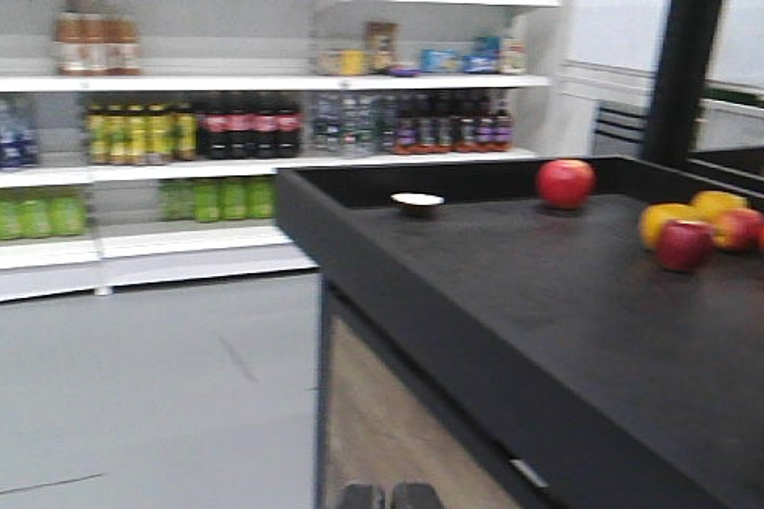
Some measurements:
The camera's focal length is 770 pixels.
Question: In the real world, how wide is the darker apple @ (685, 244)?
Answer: 75 millimetres.

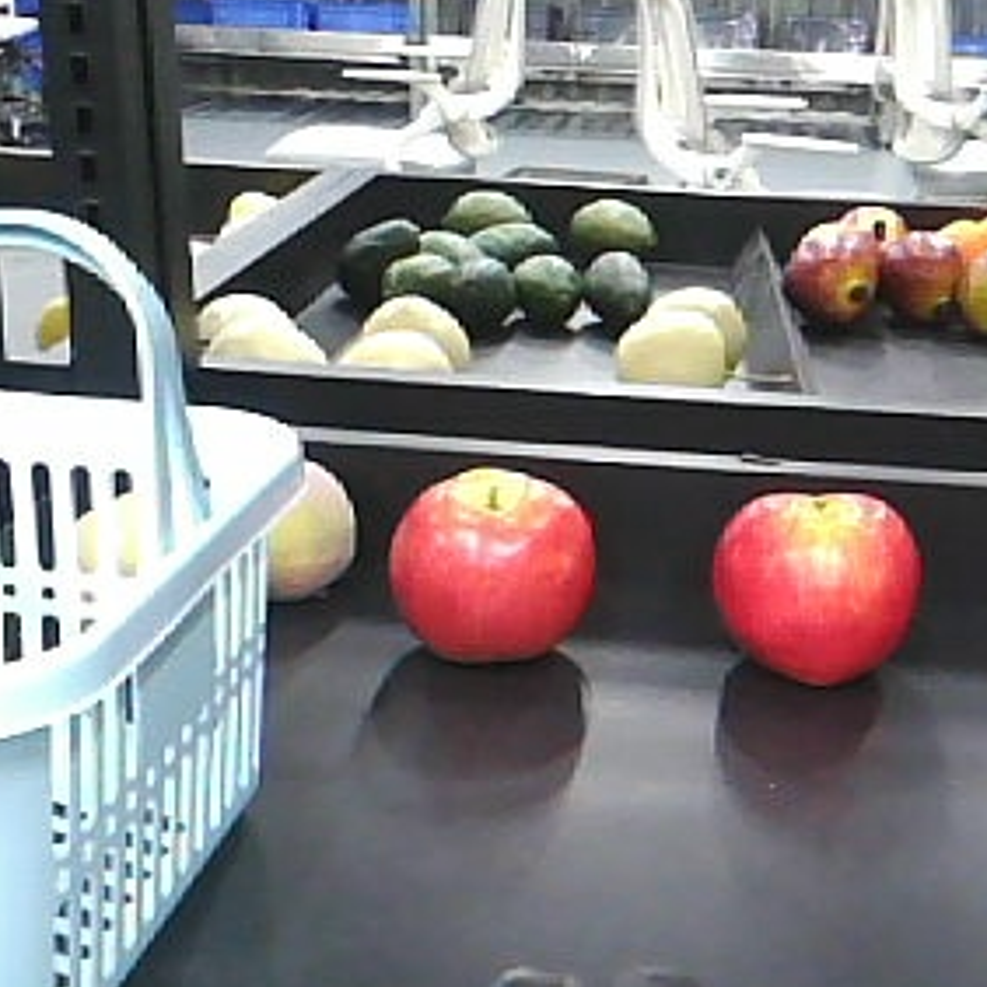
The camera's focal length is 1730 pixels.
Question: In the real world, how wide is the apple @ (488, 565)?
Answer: 96 millimetres.

